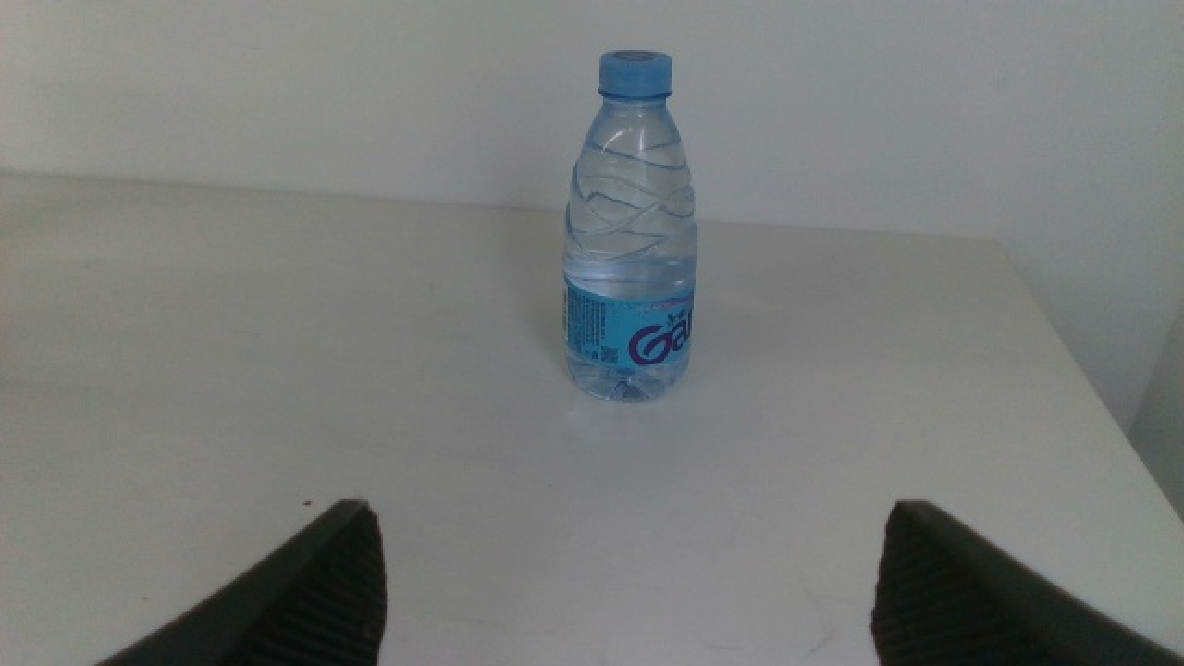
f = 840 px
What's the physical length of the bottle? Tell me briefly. 17 centimetres or so.
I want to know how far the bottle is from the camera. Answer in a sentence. I'd say 38 centimetres.
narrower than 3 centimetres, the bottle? No.
